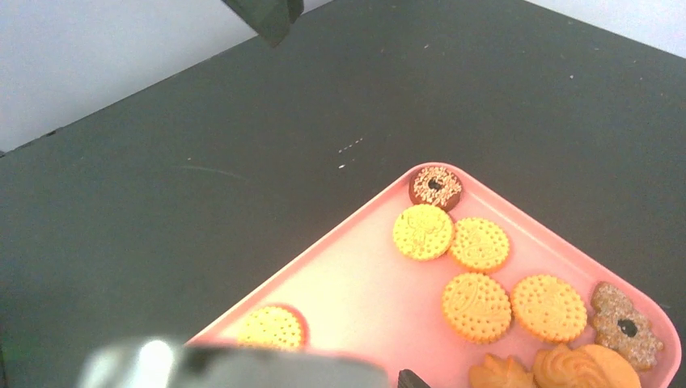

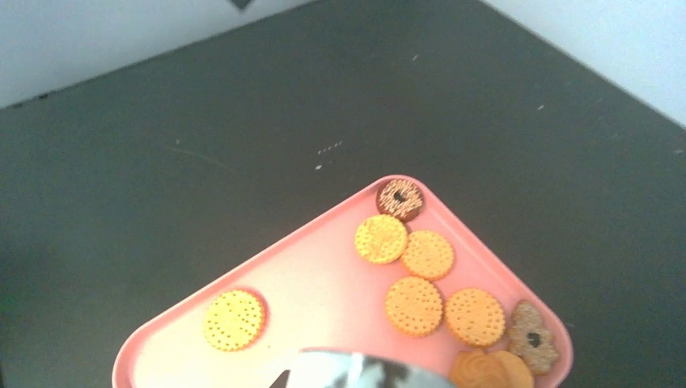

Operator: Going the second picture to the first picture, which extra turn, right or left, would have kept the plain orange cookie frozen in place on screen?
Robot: right
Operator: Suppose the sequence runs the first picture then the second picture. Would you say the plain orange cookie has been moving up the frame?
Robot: no
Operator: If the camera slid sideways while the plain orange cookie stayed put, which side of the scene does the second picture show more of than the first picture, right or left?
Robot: right
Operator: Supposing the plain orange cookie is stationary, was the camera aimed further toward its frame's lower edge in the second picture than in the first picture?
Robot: no
